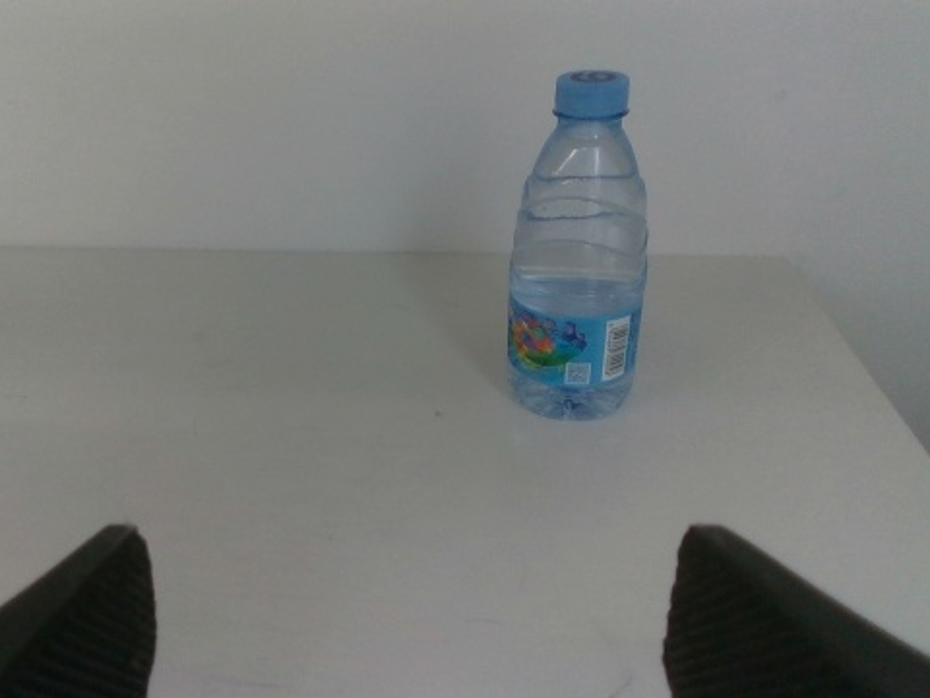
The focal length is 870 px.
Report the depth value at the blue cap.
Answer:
around 0.38 m
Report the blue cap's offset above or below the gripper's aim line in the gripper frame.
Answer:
up: 0.04 m
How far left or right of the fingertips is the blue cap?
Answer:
right: 0.09 m
